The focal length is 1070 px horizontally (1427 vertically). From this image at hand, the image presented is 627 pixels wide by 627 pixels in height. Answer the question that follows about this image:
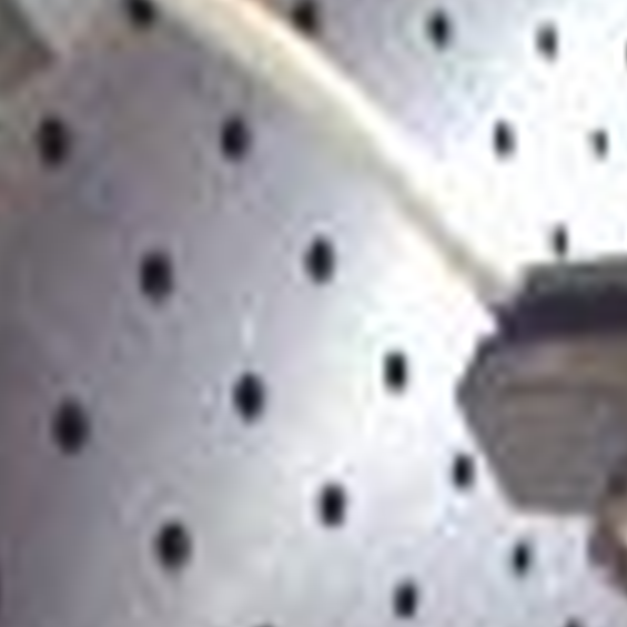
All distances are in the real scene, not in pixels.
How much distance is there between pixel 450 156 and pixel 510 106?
0.02 meters

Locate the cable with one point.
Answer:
(247, 35)

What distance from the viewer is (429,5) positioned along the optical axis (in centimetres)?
21.3

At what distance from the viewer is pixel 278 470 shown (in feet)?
0.62

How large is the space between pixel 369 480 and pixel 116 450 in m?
0.05

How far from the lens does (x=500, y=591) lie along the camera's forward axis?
0.23 meters

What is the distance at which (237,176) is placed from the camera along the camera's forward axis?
18.5 centimetres

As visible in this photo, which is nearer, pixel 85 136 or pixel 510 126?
pixel 85 136

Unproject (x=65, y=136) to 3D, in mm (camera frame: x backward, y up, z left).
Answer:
(-167, 22, 40)

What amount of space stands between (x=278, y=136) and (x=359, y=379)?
38 millimetres

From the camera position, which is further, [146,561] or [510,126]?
[510,126]

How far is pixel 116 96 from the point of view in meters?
0.17

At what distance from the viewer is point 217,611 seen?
7.14 inches

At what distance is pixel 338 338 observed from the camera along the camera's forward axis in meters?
0.20

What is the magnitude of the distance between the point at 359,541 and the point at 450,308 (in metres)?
0.04

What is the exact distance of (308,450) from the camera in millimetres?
193

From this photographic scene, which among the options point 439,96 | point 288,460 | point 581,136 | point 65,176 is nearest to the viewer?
point 65,176

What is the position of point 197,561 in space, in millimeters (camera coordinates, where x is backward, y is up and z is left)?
(-179, -32, 20)
